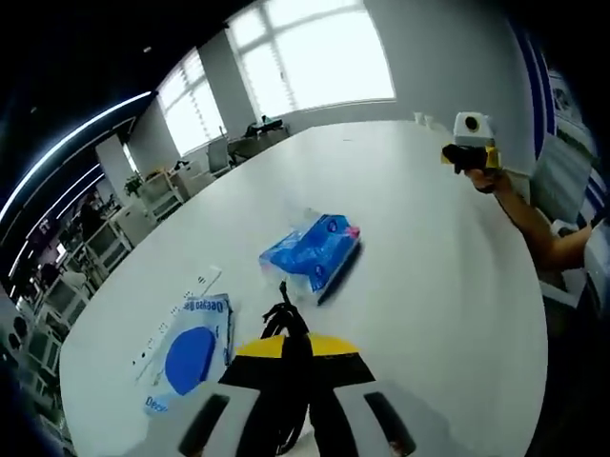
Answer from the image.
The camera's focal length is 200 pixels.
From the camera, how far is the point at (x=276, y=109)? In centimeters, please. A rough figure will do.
That's 210 centimeters.

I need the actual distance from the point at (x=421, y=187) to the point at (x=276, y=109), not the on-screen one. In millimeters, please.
They're about 2342 millimeters apart.

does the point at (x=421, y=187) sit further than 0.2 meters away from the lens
Yes

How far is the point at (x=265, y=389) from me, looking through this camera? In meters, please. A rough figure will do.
Estimated at 0.06 meters.

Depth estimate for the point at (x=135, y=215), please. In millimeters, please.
2097 millimeters.

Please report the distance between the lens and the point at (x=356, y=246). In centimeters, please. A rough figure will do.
It's about 32 centimeters away.

